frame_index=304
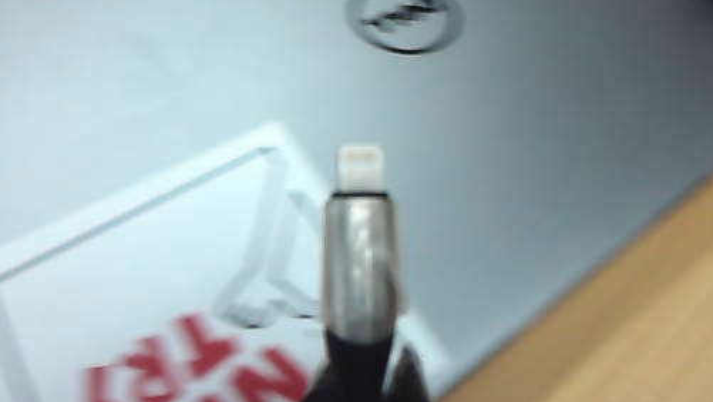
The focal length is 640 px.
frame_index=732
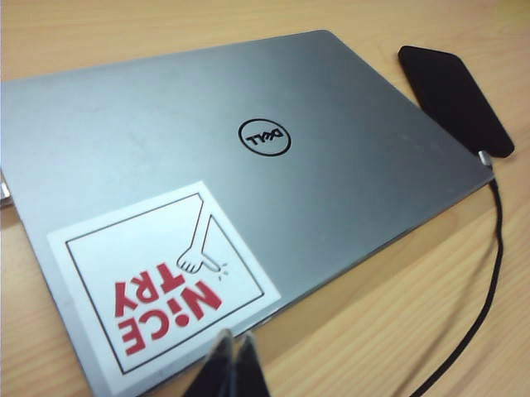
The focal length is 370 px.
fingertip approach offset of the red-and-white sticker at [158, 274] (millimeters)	88
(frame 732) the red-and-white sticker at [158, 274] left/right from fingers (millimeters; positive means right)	-51
